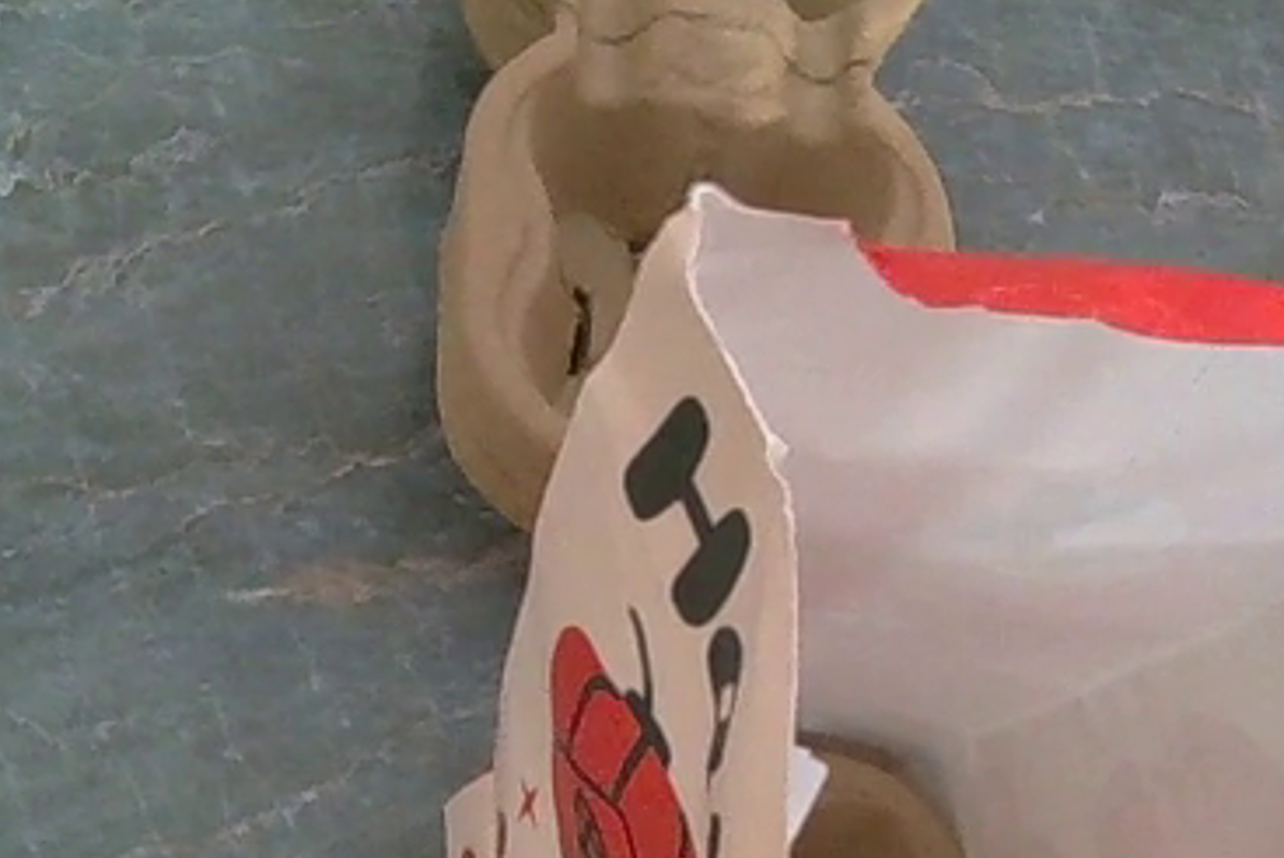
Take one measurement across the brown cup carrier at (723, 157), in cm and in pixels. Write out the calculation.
True size ≈ 10.2 cm
Edge pixels: (463, 157), (925, 157)
Size in pixels = 925 - 463 = 462 px
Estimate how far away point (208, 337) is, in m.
0.331
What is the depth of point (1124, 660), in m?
0.222
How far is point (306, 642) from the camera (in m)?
0.320
